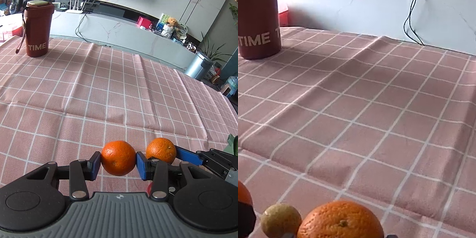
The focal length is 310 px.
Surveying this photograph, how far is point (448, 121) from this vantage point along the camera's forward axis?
0.32 m

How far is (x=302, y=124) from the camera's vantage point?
1.031ft

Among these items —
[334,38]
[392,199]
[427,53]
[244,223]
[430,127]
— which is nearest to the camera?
[244,223]

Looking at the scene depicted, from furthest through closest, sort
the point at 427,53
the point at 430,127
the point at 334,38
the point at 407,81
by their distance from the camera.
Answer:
the point at 334,38 > the point at 427,53 > the point at 407,81 > the point at 430,127

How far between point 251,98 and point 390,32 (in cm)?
143.6

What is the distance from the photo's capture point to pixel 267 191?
9.32 inches

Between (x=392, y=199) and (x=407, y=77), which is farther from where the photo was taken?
(x=407, y=77)

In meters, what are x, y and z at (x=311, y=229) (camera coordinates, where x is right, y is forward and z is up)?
(-0.018, 0.120, -0.044)

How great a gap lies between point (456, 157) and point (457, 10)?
1.41 m

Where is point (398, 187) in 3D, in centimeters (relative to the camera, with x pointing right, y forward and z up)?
(3.2, 23.6, -5.2)

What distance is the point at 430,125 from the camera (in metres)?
0.31

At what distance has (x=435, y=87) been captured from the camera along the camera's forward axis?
15.02 inches

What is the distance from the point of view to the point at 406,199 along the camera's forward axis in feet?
0.74

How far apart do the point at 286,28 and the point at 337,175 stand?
17.12 inches

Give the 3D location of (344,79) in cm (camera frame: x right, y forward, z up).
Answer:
(-1.5, 39.7, 5.0)

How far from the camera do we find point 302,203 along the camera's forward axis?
0.741ft

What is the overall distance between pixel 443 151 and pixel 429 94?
0.11 metres

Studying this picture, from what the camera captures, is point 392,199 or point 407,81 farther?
point 407,81

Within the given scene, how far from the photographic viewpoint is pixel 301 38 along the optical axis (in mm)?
547

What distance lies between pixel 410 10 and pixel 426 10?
8.8 centimetres

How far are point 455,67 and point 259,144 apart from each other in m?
0.29

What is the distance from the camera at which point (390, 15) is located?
1647mm

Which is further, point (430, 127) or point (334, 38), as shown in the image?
point (334, 38)
